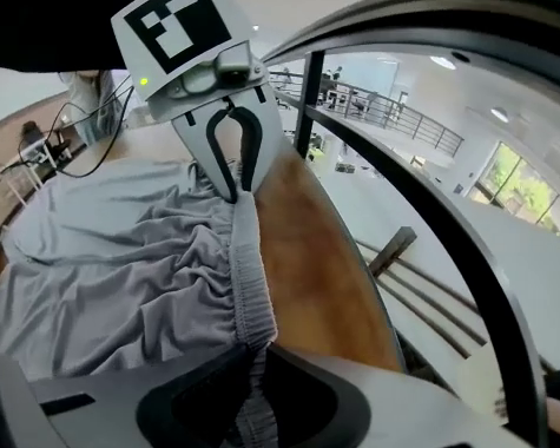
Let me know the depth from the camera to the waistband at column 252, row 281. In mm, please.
123mm
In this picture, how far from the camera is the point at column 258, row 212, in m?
0.200m
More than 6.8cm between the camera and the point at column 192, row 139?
yes
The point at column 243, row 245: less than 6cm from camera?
no
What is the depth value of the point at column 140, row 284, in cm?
11.6cm
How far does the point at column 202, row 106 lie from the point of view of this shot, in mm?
132mm
